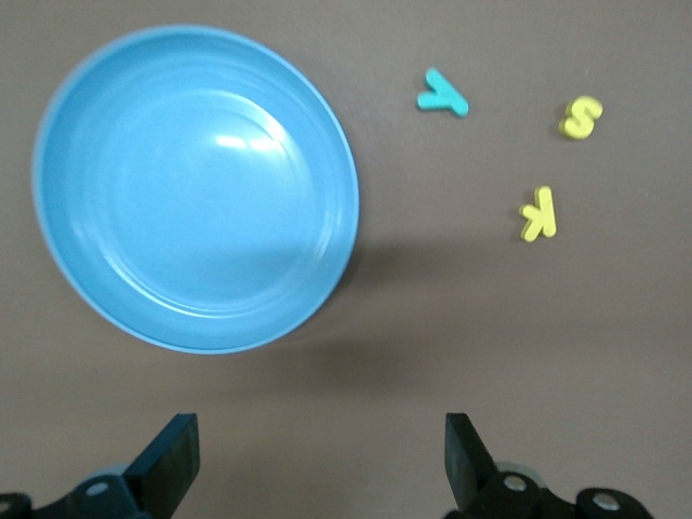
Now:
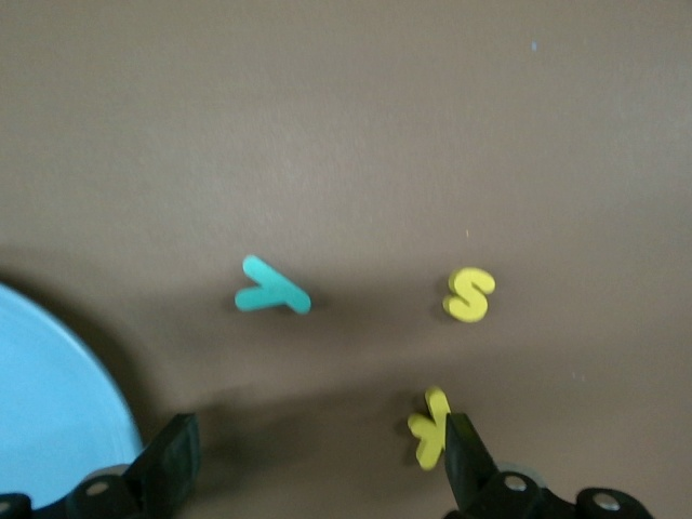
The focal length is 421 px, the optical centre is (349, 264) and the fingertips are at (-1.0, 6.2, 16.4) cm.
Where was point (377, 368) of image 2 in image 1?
[505, 166]
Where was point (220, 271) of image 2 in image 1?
[409, 76]
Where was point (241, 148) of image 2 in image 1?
out of view
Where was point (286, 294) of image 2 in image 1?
[452, 100]
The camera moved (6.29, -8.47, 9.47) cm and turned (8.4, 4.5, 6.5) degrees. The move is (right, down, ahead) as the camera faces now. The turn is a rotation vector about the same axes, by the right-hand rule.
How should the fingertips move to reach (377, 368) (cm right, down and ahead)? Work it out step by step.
In image 1: (505, 166)
Lens distortion: small
With the camera's turn undone = (505, 166) rotated by (-8.4, -4.5, -6.5) degrees = (457, 217)
Shift in y = 217 - 368 = -151 px
Pixels from centre = 217 - 264 = -47 px
Depth = (focal length * move down - pixels from centre * move ahead) / shift = (421 * (-8.47) - (-47) * 9.47) / (-151) = (-3565.87 - (-445.09)) / (-151) = -3120.78 / (-151) = 20.7 cm
Right of the camera = (x - centre x) * depth / focal length = (377 - 349) * 20.7 / 421 = 1.4 cm
Down from the camera = (y - centre y) * depth / focal length = (368 - 264) * 20.7 / 421 = 5.1 cm
Offset = (right, down, depth) - fingertips = (1.4, 5.1, 20.7) - (-1.0, 6.2, 16.4) = (2.4, -1.1, 4.3) cm
If I closed now, would that point be between the fingertips? no
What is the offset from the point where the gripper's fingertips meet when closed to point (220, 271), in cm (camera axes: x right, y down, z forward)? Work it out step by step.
In image 1: (409, 76)
Lens distortion: small
With the camera's turn undone = (409, 76) rotated by (-8.4, -4.5, -6.5) degrees = (356, 143)
Shift in x = 356 - 220 = 136 px
Pixels from centre = 356 - 349 = 7 px
Depth = (focal length * move right - pixels from centre * move ahead) / shift = (421 * 6.29 - 7 * 9.47) / 136 = (2648.09 - 66.29) / 136 = 2581.8 / 136 = 19.0 cm
Right of the camera = (x - centre x) * depth / focal length = (220 - 349) * 19.0 / 421 = -5.8 cm
Down from the camera = (y - centre y) * depth / focal length = (271 - 264) * 19.0 / 421 = 0.3 cm
Offset = (right, down, depth) - fingertips = (-5.8, 0.3, 19.0) - (-1.0, 6.2, 16.4) = (-4.8, -5.9, 2.6) cm
If I closed now, would that point be between the fingertips? no
